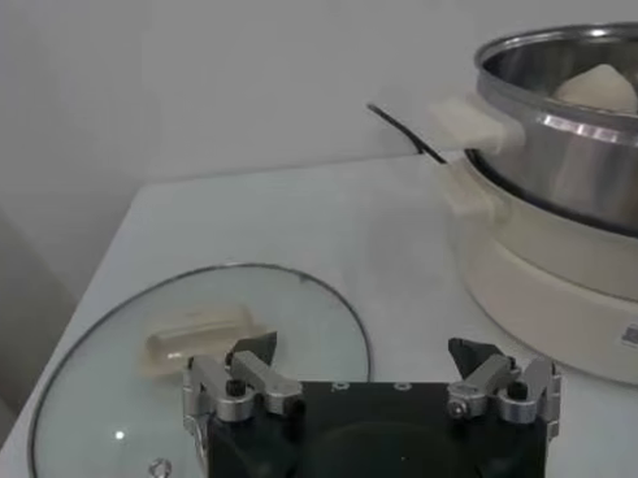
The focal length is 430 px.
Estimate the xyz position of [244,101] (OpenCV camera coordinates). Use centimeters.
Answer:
(-10.9, -20.3, 64.2)

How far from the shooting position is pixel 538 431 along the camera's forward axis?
0.137m

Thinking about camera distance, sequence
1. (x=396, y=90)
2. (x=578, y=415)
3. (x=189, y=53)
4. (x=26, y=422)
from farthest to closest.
1. (x=396, y=90)
2. (x=189, y=53)
3. (x=26, y=422)
4. (x=578, y=415)

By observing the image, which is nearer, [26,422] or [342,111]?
[26,422]

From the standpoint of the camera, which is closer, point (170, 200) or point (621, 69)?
point (621, 69)

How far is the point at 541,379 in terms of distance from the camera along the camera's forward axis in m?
0.158

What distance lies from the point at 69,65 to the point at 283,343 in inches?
19.09

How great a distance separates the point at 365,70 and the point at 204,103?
0.243m

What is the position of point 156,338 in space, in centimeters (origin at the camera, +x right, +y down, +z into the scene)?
(-13.1, 8.0, 35.2)

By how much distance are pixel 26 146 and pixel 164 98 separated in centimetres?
21.3

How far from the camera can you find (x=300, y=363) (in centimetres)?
38.7

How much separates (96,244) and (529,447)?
75.5cm

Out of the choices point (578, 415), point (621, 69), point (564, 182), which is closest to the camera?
point (564, 182)

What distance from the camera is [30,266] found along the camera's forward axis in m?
0.747

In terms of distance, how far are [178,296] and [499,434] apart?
39.1cm

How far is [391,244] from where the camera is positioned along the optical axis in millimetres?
528

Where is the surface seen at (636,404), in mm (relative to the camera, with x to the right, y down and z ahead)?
(257, 134, 329)

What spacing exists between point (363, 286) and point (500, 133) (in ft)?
0.751

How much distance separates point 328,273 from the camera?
1.620 feet

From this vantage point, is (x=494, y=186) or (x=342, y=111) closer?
(x=494, y=186)

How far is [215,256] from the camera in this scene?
532 mm

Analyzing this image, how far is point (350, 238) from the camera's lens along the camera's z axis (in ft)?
1.787

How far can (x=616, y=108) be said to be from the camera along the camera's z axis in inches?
14.24
